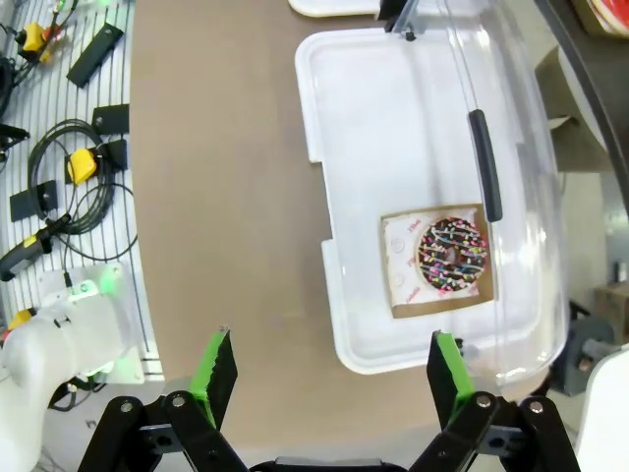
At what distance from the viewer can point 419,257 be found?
0.427 metres

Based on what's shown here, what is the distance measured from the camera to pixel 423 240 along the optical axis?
0.427m

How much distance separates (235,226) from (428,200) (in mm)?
256

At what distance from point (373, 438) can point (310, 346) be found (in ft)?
0.593

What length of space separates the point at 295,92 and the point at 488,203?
1.002ft

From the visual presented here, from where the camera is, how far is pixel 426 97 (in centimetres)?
44.4

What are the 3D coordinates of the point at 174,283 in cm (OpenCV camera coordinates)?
(-19.3, 5.4, 46.3)

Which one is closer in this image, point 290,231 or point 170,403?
point 170,403

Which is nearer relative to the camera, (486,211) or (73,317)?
(486,211)

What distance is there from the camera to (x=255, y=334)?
1.529 feet

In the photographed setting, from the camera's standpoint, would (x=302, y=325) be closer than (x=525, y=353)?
No

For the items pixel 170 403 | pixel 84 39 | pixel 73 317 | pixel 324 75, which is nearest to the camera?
pixel 170 403

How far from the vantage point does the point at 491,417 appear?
85 mm

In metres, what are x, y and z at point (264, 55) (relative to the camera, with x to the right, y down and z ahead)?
(-0.071, -0.265, 0.450)

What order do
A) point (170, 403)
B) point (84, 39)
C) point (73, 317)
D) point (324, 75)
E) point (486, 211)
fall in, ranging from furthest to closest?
point (84, 39)
point (73, 317)
point (324, 75)
point (486, 211)
point (170, 403)

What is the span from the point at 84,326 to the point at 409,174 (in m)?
0.551

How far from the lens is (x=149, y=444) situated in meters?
0.089

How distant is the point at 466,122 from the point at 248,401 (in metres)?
0.502

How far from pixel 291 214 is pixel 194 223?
0.434ft

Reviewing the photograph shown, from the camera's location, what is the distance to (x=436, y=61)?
1.444 feet

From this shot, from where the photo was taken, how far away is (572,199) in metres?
1.293

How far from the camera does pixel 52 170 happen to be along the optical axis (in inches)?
23.42

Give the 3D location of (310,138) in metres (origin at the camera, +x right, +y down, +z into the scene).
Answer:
(-0.006, -0.131, 0.429)
